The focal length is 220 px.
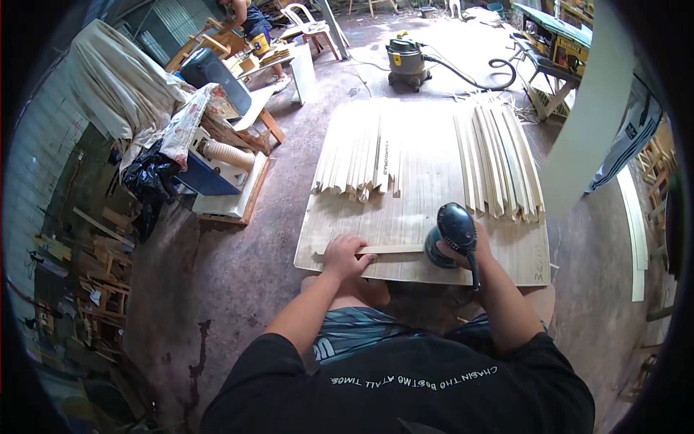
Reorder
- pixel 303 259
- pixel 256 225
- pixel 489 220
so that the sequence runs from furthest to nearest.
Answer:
pixel 256 225
pixel 303 259
pixel 489 220

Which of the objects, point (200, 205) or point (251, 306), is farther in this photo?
point (200, 205)

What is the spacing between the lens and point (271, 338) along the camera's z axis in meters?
0.361

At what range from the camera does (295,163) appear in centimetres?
158.4

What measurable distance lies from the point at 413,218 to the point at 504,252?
0.900 ft

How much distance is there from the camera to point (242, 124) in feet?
4.324

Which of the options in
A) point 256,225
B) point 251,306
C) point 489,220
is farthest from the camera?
point 256,225

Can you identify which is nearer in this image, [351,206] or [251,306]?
[351,206]

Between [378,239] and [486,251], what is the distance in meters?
0.285

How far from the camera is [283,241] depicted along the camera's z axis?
1358mm

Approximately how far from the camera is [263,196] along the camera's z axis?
1569mm

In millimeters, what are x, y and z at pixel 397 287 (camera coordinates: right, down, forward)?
(262, 292, 989)

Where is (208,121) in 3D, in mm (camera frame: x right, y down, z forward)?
(-891, -690, 1187)

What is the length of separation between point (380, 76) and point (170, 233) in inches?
102.40

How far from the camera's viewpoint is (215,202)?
155.5 cm

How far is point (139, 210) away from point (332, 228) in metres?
3.188

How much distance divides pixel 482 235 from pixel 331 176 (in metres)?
0.449

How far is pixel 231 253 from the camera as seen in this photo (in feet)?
4.765

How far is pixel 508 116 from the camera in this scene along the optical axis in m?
0.530

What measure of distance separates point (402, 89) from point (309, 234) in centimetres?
154.2

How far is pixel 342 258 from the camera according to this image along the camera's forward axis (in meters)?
0.536

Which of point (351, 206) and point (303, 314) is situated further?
point (351, 206)

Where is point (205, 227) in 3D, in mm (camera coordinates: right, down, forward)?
(-1188, 25, 1701)
